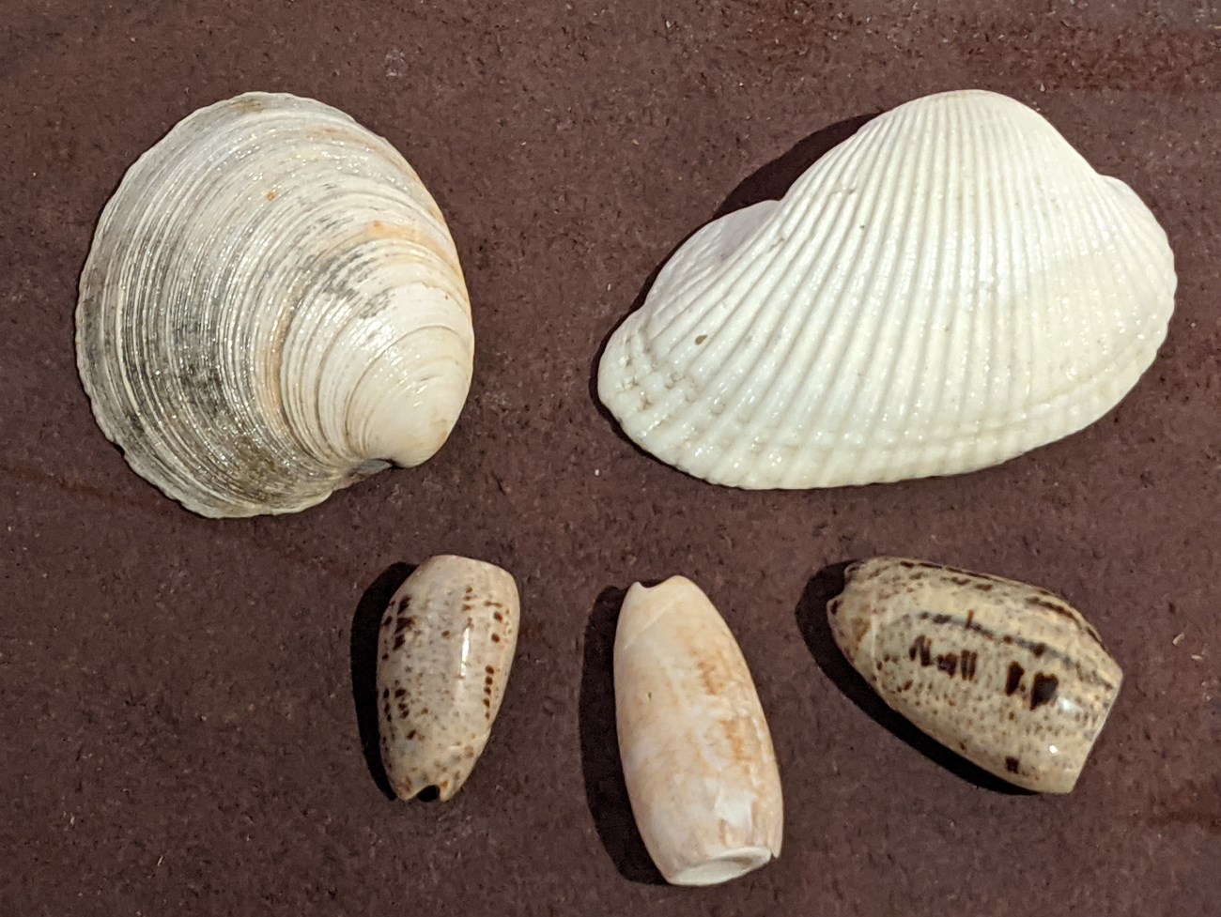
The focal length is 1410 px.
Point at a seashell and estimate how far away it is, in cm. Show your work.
Position in the image: (896, 310)
Endpoints: (603, 403), (1160, 227)
Apparent span = √((1160 − 603)² + (403 − 227)²) = 584 px
Actual span ≈ 7.4 cm
Distance = focal length × actual span ÷ apparent span = 1410 × 7.4 ÷ 584 = 17.9 cm
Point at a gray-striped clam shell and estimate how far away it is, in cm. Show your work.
Position in the image: (271, 309)
Endpoints: (256, 513), (285, 97)
Apparent span = √((285 − 256)² + (513 − 97)²) = 417 px
Actual span ≈ 5.4 cm
Distance = focal length × actual span ÷ apparent span = 1410 × 5.4 ÷ 417 = 18.3 cm
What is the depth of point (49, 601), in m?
0.185
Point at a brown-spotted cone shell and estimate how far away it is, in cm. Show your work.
Position in the image: (443, 672)
Endpoints: (414, 797), (465, 557)
Apparent span = √((465 − 414)² + (797 − 557)²) = 245 px
Actual span ≈ 3.0 cm
Distance = focal length × actual span ÷ apparent span = 1410 × 3.0 ÷ 245 = 17.3 cm
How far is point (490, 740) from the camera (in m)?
0.180
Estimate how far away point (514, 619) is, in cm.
17.9
